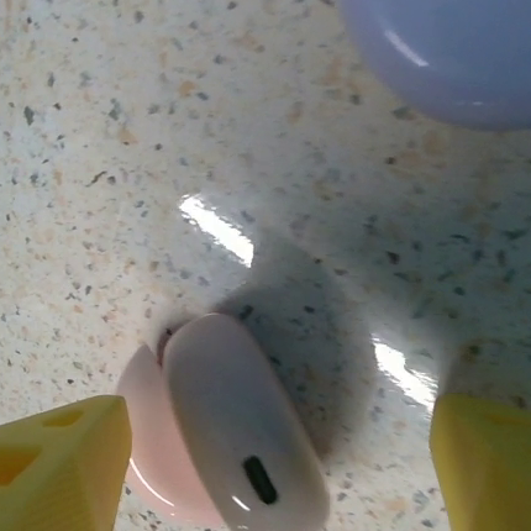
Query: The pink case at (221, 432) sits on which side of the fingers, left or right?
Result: Left
